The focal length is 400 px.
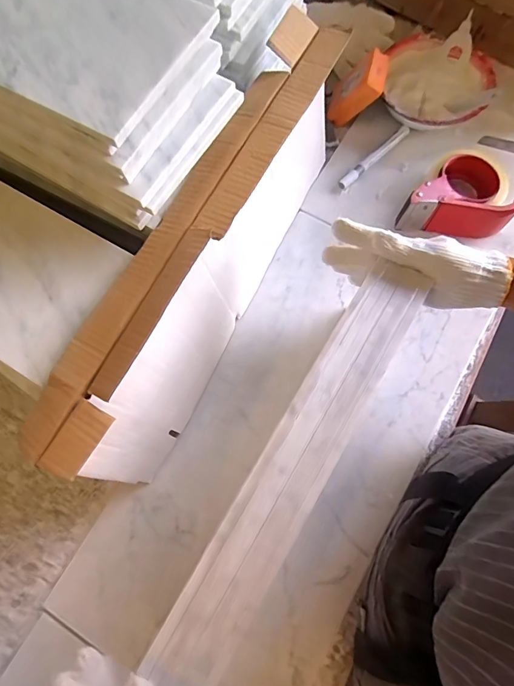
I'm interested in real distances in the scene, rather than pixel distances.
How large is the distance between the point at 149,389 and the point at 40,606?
0.29m

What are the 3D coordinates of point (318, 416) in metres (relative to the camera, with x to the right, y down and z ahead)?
(0.056, 0.069, 0.372)

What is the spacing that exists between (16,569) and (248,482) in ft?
1.12

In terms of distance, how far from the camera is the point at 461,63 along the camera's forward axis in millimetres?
654

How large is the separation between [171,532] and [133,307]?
0.928 feet

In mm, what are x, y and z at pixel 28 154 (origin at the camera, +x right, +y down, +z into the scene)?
(-240, -197, 422)

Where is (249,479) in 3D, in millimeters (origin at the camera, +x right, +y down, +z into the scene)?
(-7, 123, 361)

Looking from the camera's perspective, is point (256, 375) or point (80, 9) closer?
point (80, 9)

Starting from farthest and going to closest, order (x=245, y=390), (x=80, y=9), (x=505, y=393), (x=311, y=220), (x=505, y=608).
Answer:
(x=505, y=393) > (x=311, y=220) > (x=245, y=390) > (x=80, y=9) > (x=505, y=608)

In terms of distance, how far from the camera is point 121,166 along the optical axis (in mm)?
348

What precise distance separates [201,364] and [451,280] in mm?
292

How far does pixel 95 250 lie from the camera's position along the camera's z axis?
412 mm

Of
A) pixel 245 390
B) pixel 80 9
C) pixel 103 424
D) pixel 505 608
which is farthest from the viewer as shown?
pixel 245 390

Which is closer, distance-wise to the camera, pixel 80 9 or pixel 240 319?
pixel 80 9

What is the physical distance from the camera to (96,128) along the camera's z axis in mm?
328

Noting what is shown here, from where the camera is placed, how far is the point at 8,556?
482 millimetres

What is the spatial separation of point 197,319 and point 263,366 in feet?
0.43

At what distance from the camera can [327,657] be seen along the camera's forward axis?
447 mm

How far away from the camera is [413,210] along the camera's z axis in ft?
1.91

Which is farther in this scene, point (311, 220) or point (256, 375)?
point (311, 220)

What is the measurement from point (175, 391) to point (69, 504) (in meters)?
0.21

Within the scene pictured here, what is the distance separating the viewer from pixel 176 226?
1.322 feet

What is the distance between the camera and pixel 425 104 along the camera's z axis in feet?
2.10
